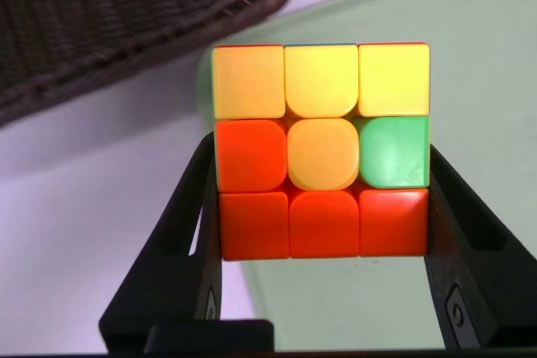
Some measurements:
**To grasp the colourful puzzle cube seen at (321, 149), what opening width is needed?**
6.2 cm, roughly.

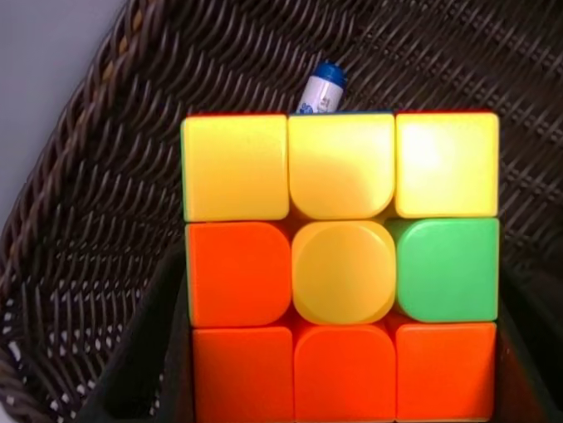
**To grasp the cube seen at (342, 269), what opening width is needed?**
2.1 cm, roughly.

